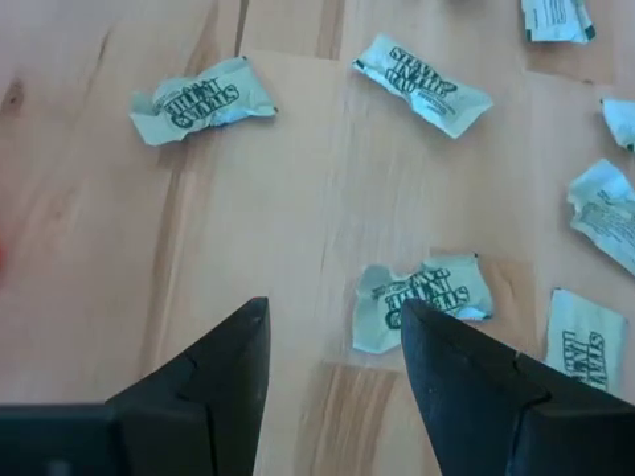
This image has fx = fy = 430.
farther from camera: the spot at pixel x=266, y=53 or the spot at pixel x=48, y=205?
the spot at pixel x=266, y=53
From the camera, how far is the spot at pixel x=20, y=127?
6.3 inches
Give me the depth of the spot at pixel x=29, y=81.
6.5 inches
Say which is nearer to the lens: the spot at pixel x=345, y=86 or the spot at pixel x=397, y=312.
the spot at pixel x=397, y=312
